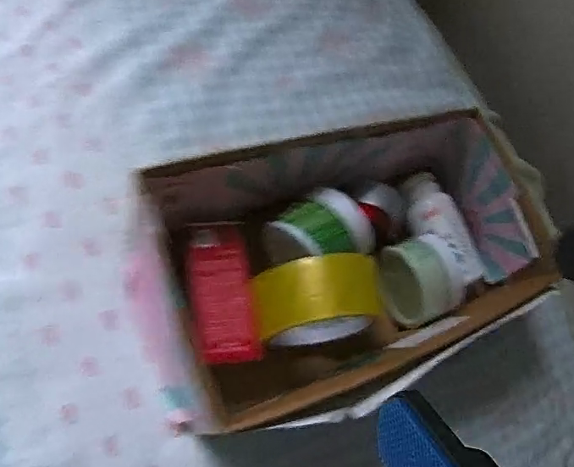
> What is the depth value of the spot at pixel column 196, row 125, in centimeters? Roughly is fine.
Around 48cm.
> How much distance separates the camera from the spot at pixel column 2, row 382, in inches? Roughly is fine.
Around 13in.
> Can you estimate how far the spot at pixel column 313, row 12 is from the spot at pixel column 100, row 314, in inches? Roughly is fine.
Around 17in.
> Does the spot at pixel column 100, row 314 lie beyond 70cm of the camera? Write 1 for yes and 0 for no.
0
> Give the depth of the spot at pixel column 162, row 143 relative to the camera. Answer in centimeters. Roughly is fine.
Around 46cm.
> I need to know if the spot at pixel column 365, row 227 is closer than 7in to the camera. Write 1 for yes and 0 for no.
0
